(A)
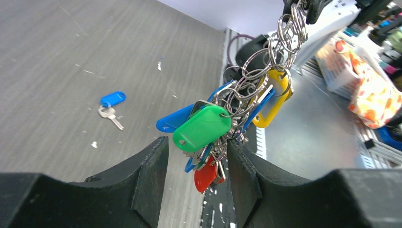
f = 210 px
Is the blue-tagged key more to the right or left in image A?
Left.
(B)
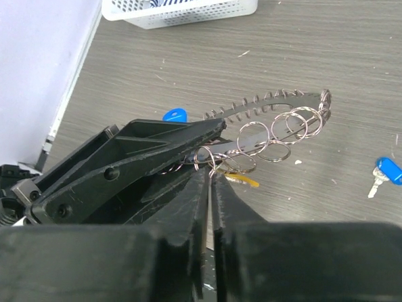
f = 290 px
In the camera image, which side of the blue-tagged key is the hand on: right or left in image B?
Left.
